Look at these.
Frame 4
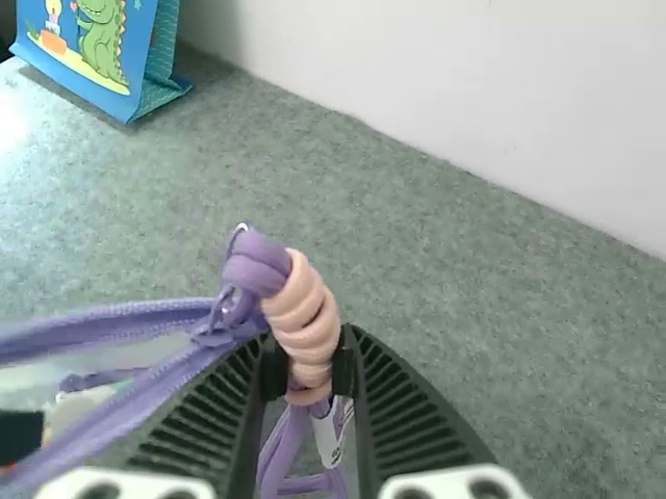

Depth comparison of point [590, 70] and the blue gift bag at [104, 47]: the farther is the blue gift bag at [104, 47].
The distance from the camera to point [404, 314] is 353 millimeters.
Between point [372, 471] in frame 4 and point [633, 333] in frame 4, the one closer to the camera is point [372, 471] in frame 4.
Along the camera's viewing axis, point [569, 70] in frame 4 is 337 millimeters out.
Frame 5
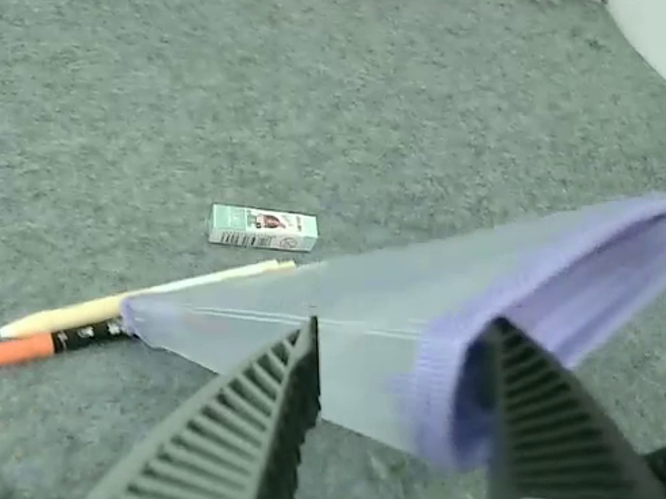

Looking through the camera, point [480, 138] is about 479 millimeters away.
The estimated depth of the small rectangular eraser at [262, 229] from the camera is 340 millimeters.
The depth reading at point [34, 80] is 371 millimeters.
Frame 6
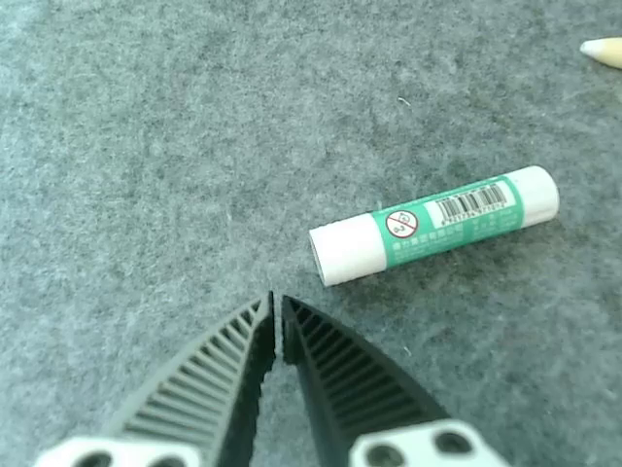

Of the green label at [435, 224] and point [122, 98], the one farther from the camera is point [122, 98].
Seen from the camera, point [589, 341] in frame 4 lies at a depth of 345 millimeters.
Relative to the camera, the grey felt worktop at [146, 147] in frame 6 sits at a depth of 167 millimeters.
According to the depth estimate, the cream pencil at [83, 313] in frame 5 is 291 millimeters from the camera.
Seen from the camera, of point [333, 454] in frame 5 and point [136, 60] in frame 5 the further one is point [136, 60] in frame 5.
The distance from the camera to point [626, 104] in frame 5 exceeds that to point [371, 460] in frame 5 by 288 millimeters.
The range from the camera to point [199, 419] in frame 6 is 82 millimeters.
